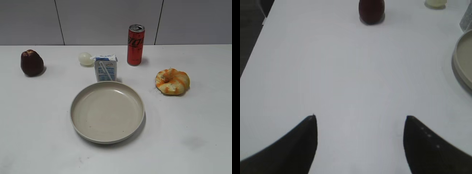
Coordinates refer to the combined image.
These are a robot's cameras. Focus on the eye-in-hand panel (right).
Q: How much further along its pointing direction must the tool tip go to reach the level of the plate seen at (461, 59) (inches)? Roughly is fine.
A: 12 in.
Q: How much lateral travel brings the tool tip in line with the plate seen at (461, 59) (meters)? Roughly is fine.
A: Right by 0.23 m.
